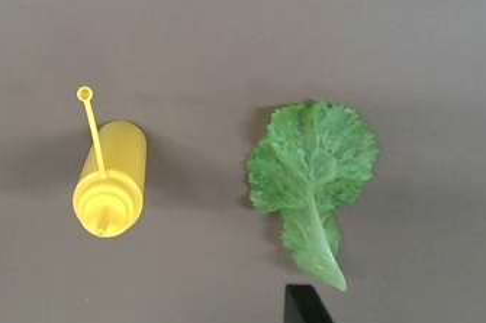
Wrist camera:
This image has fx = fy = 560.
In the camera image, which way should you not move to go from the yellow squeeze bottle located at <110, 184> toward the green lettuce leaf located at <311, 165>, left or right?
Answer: Left.
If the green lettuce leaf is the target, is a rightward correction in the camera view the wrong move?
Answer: No.
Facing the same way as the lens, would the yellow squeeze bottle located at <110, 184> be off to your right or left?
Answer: Left.
